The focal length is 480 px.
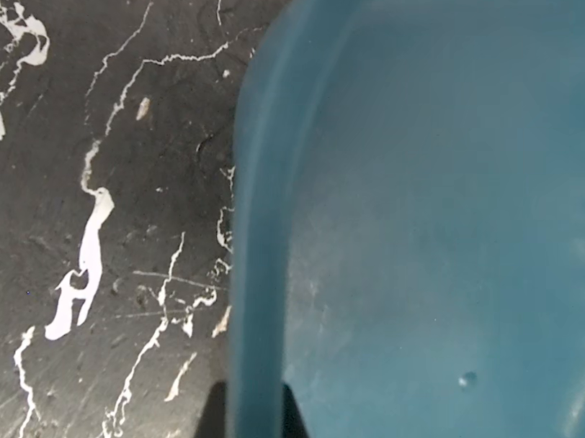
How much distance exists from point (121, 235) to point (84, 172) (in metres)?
0.03

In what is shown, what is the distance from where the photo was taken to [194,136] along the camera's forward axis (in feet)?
0.58

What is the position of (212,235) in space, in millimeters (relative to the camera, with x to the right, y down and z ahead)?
(-30, 5, 181)

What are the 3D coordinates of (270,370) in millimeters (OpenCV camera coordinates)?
(-3, 18, 67)

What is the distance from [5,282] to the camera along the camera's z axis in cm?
17.2

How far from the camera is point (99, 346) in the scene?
7.02 inches

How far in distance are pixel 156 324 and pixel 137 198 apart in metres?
0.04

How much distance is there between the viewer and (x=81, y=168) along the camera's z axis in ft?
0.57

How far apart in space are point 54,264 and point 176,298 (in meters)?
0.04

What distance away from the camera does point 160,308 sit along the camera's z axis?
180mm

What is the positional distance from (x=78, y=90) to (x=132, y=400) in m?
0.11

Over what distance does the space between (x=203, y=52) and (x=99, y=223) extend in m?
0.07

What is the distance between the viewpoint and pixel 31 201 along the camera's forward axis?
172mm

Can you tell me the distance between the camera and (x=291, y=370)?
146 millimetres

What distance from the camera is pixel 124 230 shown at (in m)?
0.18

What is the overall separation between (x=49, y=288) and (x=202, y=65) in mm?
94

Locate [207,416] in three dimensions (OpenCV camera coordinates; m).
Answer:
(-0.015, 0.031, 0.088)

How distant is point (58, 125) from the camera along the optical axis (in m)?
0.17
